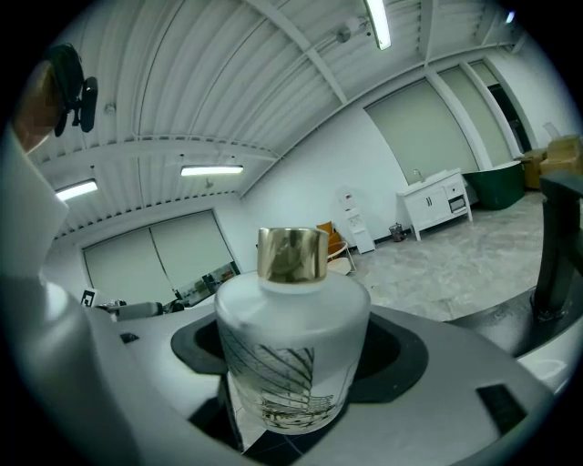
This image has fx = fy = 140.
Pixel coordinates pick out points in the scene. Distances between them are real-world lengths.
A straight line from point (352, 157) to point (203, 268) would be 4.38 m long.
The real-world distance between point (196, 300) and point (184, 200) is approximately 2.64 m.
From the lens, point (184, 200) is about 3.06 m away.
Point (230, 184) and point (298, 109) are 2.71 m apart.
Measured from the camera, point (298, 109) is 2.04 m away.
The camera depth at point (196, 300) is 2.82 m.
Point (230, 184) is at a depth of 3.72 m.
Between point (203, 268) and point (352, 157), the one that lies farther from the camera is point (203, 268).
